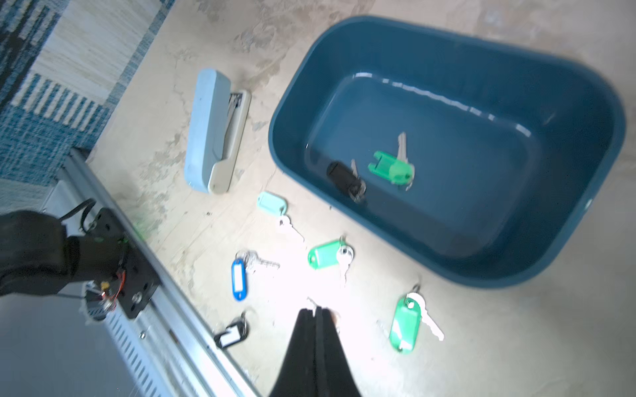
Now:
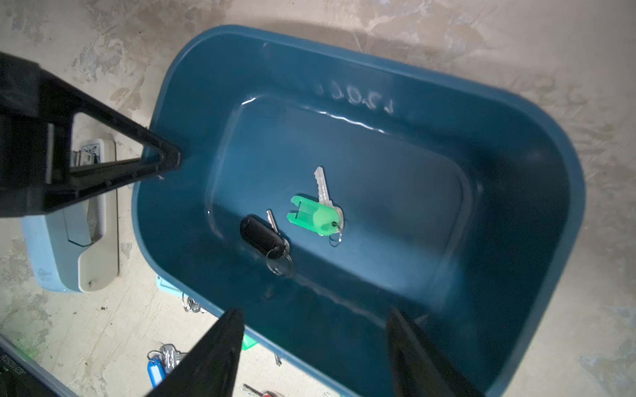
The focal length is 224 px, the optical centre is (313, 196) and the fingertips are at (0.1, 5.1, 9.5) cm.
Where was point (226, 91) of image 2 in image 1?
[341, 67]
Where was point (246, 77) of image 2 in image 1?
[358, 59]
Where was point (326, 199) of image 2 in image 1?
[403, 157]
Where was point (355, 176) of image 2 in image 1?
[432, 144]
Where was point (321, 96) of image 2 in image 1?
[413, 76]
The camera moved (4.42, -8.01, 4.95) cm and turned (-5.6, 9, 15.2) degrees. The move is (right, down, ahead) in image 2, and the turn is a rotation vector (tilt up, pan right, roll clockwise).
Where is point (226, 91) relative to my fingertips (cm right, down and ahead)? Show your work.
In image 1: (341, 67)
Lens distortion: small, but non-square pixels can throw off triangulation
Depth ≈ 20.0 cm
Right of the camera ≈ -7.8 cm
Down from the camera ≈ -8.8 cm
Offset = (right, down, depth) - fingertips = (-7.8, -8.8, 20.0) - (0.1, 5.1, 9.5) = (-7.9, -13.9, 10.5) cm
Between the fingers? no
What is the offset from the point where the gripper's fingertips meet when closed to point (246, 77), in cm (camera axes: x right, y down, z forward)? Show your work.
In image 1: (358, 59)
Lens distortion: small, but non-square pixels can throw off triangulation
Depth ≈ 19.3 cm
Right of the camera ≈ -5.8 cm
Down from the camera ≈ -9.6 cm
Offset = (right, down, depth) - fingertips = (-5.8, -9.6, 19.3) - (0.1, 5.1, 9.5) = (-5.9, -14.7, 9.8) cm
Between the fingers? no
